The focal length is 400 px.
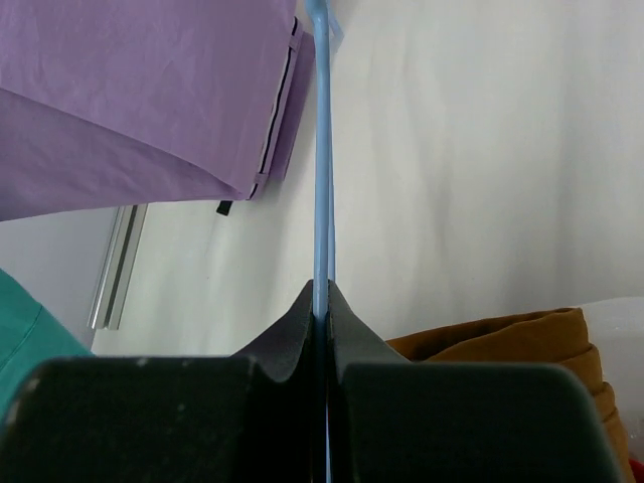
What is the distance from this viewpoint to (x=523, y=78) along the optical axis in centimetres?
29.7

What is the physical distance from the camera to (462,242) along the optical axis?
0.976 feet

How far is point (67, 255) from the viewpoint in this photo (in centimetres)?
68.7

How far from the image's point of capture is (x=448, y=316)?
0.290 m

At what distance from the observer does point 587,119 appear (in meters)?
0.262

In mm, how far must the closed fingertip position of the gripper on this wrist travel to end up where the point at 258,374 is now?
113

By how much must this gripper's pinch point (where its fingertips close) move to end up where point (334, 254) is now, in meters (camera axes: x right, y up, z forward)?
(0.009, 0.007, 0.221)

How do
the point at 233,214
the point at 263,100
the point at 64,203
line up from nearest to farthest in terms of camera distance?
the point at 64,203, the point at 263,100, the point at 233,214

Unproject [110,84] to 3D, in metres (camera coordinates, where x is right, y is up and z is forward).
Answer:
(-0.161, 0.119, 0.290)

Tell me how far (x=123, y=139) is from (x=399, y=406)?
0.340 metres

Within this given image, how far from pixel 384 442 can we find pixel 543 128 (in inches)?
12.04

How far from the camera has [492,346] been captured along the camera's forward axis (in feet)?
0.487

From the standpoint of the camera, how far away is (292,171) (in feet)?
1.477

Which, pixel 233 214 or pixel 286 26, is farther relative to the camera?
pixel 233 214

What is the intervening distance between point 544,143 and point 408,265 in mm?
133

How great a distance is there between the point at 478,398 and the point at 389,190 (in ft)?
1.082

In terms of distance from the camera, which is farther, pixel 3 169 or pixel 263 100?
pixel 263 100

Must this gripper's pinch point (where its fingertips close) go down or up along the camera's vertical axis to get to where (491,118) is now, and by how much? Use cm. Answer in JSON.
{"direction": "up", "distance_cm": 11.6}

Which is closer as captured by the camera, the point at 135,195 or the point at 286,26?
the point at 135,195

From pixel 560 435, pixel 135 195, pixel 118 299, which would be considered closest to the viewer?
pixel 560 435

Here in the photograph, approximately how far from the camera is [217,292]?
487 millimetres

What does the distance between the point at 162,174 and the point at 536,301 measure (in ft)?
1.007

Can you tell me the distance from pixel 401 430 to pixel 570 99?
31.3 centimetres

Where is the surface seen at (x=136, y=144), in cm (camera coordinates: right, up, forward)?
(-15.5, 8.1, 31.8)

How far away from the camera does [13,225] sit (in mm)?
625

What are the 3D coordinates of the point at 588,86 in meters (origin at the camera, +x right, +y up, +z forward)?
(0.179, 0.108, 0.266)

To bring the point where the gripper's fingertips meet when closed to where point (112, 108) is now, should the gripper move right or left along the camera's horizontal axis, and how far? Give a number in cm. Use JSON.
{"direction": "left", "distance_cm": 15.9}
